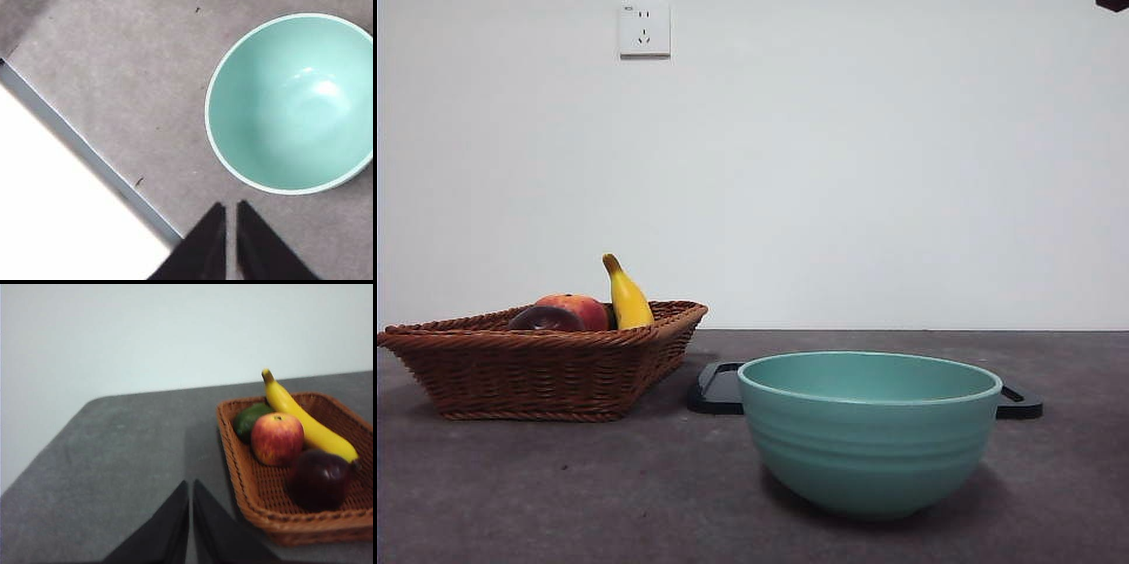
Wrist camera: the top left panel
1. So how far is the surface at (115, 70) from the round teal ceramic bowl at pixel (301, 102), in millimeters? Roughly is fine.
178
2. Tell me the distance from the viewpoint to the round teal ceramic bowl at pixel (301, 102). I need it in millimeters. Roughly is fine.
329
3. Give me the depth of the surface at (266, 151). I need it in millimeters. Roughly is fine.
323
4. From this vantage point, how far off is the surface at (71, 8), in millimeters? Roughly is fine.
475
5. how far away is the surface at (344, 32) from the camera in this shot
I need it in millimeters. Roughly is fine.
282
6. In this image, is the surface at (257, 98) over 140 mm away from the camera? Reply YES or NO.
YES
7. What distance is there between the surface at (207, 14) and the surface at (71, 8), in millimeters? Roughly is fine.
156
